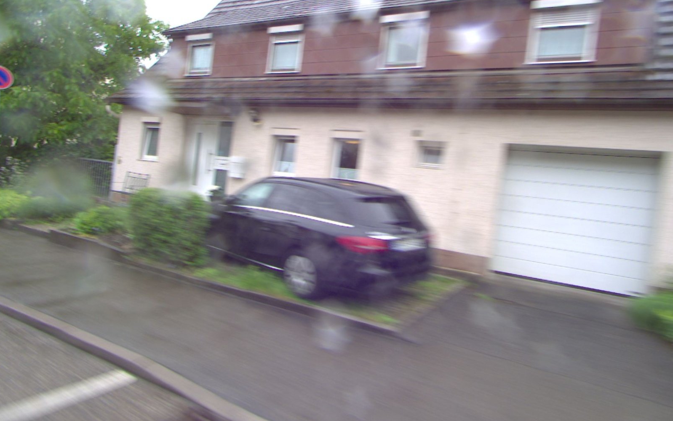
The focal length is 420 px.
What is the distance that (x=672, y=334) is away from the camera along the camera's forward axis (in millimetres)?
4918

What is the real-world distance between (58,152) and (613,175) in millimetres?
14679

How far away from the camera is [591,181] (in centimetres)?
680

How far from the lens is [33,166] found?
1355cm

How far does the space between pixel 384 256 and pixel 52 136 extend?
12717 mm

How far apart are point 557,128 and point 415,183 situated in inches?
97.4

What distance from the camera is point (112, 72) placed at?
1516 centimetres

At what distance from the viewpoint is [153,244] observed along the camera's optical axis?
20.3 ft

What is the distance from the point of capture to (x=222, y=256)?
7.15 meters

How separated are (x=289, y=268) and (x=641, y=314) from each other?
454 centimetres

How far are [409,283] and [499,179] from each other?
10.1 feet

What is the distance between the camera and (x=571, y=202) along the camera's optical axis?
273 inches

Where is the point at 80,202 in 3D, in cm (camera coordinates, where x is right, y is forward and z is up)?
(-553, 900, 16)

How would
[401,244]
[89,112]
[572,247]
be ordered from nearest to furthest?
[401,244], [572,247], [89,112]

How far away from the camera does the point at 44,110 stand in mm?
13408

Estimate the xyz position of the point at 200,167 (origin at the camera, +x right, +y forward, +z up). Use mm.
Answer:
(-3536, 10797, 1064)

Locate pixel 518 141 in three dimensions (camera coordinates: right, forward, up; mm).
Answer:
(3020, 6889, 1098)

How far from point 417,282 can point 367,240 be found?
0.94 m

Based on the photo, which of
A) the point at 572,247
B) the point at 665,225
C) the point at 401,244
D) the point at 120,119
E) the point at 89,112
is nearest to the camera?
the point at 401,244

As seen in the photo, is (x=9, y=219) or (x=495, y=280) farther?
(x=9, y=219)

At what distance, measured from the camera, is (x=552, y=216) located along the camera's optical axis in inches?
277

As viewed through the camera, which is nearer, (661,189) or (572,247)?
(661,189)

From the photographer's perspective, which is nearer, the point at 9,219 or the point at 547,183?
the point at 547,183
